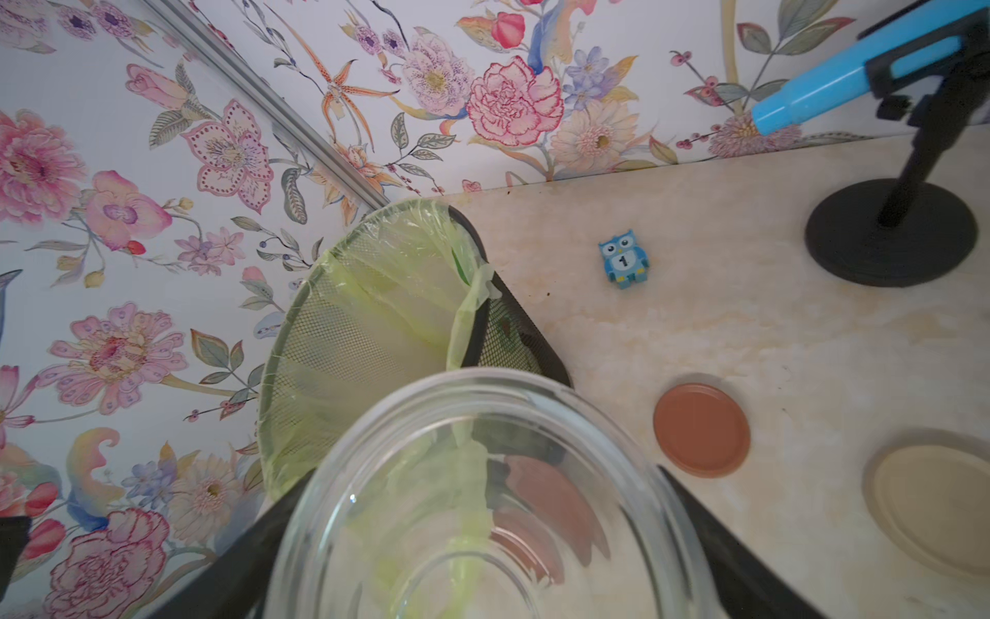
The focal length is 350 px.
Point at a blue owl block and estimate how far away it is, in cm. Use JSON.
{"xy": [627, 263], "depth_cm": 45.3}
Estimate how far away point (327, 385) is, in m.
0.344
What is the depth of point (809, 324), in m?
0.345
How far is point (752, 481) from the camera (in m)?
0.318
